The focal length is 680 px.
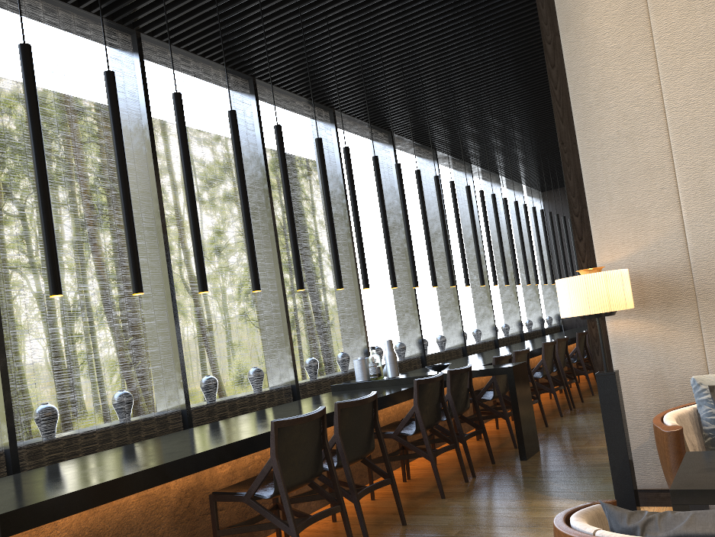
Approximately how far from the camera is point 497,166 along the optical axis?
12.6 m

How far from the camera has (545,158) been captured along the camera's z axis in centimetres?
1260

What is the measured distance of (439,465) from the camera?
18.4 feet

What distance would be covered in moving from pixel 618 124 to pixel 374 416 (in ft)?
7.25

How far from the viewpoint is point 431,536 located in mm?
3716

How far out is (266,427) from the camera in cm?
411

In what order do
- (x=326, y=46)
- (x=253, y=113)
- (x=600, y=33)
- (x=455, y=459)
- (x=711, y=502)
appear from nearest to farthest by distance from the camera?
1. (x=711, y=502)
2. (x=600, y=33)
3. (x=455, y=459)
4. (x=326, y=46)
5. (x=253, y=113)

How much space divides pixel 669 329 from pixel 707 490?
67.0 inches

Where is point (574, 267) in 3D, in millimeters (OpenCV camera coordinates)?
(5016, -12, 15620)

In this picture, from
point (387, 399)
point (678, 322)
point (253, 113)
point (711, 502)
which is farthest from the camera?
point (253, 113)

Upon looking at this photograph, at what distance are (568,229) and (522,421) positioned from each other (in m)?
11.1

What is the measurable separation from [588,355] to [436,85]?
4094 mm

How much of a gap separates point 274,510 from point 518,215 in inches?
287

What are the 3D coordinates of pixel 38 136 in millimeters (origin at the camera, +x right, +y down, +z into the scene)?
(-1571, -648, 3371)

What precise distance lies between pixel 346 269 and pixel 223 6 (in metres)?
3.47

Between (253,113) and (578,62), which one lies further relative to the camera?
(253,113)

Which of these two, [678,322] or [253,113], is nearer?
[678,322]

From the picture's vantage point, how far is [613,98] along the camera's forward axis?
388cm

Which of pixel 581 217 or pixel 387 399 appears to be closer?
pixel 581 217

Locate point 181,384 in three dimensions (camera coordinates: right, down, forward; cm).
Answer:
(-143, 94, 544)

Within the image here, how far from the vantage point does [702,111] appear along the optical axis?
3.64 m

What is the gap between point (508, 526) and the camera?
12.1ft

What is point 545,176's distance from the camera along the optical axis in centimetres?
1423
